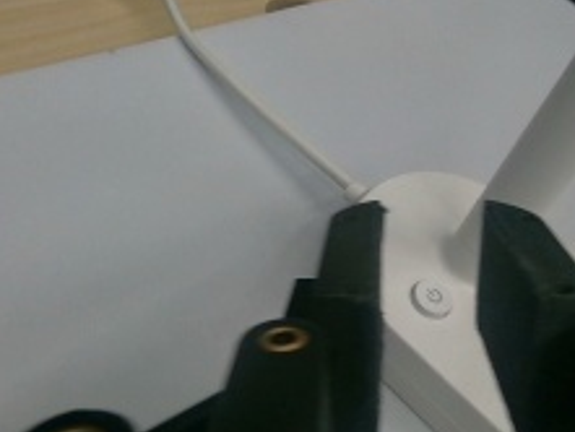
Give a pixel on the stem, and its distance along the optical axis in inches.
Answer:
(x=571, y=123), 6.0 inches
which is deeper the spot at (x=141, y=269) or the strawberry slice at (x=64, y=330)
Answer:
can't see any strawberry slice
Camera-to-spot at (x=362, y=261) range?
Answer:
3.4 inches
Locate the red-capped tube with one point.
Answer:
no red-capped tube in view
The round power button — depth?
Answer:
8.0 inches
